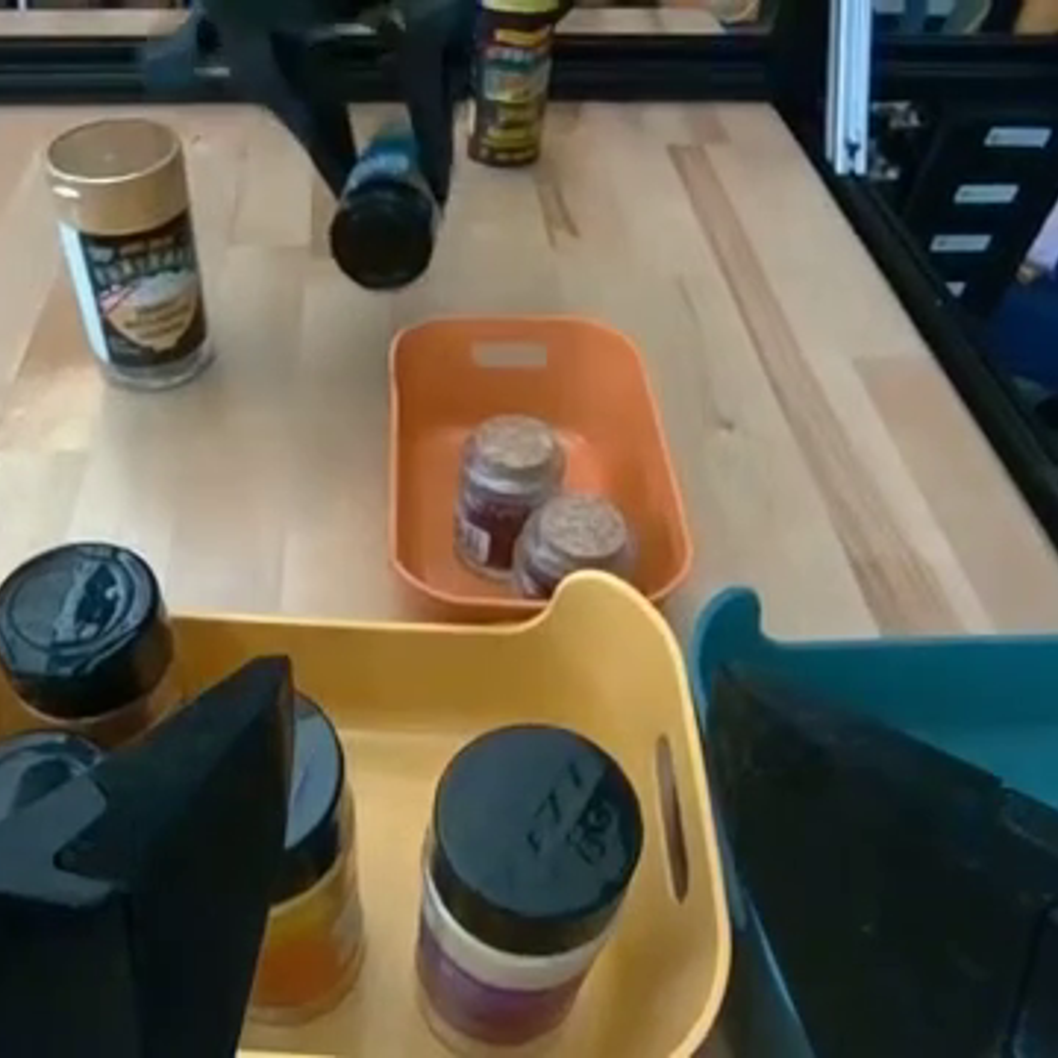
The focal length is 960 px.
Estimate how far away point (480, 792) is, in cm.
20.2
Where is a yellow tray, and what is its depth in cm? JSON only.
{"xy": [418, 686], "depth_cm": 32.5}
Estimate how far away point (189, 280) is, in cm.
43.7
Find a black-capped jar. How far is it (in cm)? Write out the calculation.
Location: (77, 606)
Opposite edges: (10, 684), (163, 608)
Span in the image = √((163 - 10)² + (684 - 608)²) = 171 px
True span ≈ 4.1 cm
Depth = focal length × true span / span in the image = 960 × 4.1 / 171 = 23.0 cm
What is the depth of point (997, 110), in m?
0.687
